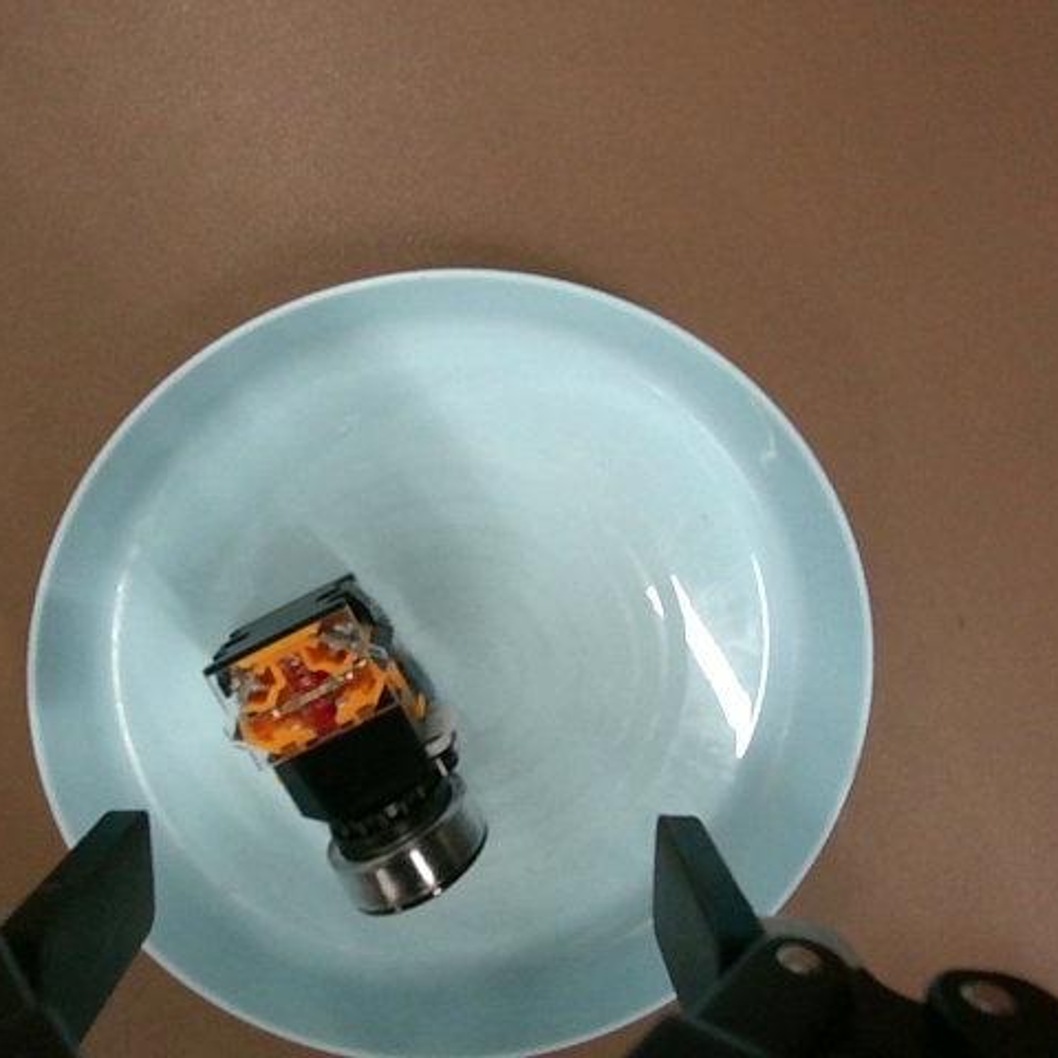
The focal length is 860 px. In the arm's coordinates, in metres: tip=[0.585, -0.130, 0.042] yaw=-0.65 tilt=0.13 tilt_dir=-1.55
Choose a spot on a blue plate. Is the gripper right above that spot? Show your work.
Blue plate: at (474, 395)
Going straight down, the gripper lands at: (401, 820)
Gap right in the image ≈ 0.019 m
Gap up in the image ≈ 0.087 m
Image right, in the arm's axes = (cos(yaw), sin(yaw)) = (cos(-0.65), sin(-0.65)) = (0.796, -0.605)
Image up, in the arm's axes = (-sin(yaw), cos(yaw)) = (0.605, 0.796)
Move = gap right × image right + gap up × image up = 0.019 × (0.796, -0.605) + 0.087 × (0.605, 0.796) = (0.068, 0.058) m
New position = tip + move = (0.585, -0.130) + (0.068, 0.058) = (0.653, -0.072) m
Distance to move = √(0.068² + 0.058²) = 0.089 m
Lined up (within 0.02 m)? 0.089 ≥ 0.02, so no
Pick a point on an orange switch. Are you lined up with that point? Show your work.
Orange switch: at (342, 739)
Going straight down, the gripper lands at: (401, 820)
Gap right in the image ≈ -0.013 m
Gap up in the image ≈ 0.018 m
Image right, in the arm's axes = (cos(yaw), sin(yaw)) = (cos(-0.65), sin(-0.65)) = (0.796, -0.605)
Image up, in the arm's axes = (-sin(yaw), cos(yaw)) = (0.605, 0.796)
Move = gap right × image right + gap up × image up = -0.013 × (0.796, -0.605) + 0.018 × (0.605, 0.796) = (0.001, 0.022) m
New position = tip + move = (0.585, -0.130) + (0.001, 0.022) = (0.586, -0.108) m
Distance to move = √(0.001² + 0.022²) = 0.022 m
Lined up (within 0.02 m)? 0.022 ≥ 0.02, so no
